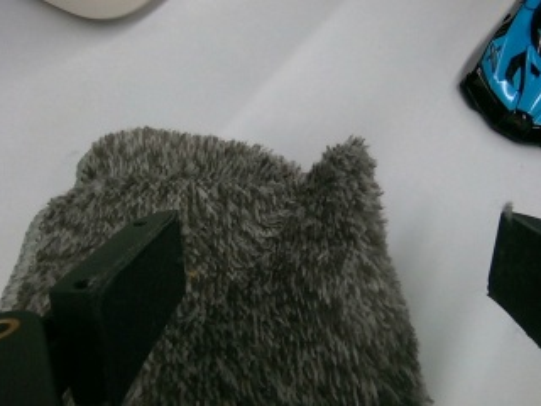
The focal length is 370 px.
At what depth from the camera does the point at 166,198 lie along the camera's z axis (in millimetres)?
131

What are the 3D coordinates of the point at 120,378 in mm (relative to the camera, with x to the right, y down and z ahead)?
(-27, 32, 70)

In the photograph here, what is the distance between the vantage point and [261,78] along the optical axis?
19.9cm

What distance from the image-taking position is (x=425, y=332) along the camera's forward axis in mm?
142

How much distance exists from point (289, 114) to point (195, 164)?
0.07 m

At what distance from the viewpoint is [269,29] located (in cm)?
21.4

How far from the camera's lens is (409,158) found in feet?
0.57

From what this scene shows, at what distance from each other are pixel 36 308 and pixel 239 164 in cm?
7.9

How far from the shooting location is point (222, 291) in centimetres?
12.0

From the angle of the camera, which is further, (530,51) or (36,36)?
(36,36)

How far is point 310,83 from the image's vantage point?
19.6 centimetres

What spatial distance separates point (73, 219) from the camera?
13.1 centimetres

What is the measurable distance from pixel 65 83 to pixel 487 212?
224 mm

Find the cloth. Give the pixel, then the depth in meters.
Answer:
[225, 279], 0.123 meters

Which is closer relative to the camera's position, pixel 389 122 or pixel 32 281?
pixel 32 281

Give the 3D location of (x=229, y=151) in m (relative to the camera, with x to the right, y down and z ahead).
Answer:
(-0.016, -0.021, 0.149)

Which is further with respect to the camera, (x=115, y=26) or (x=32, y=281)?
(x=115, y=26)

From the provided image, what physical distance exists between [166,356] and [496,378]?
122 mm
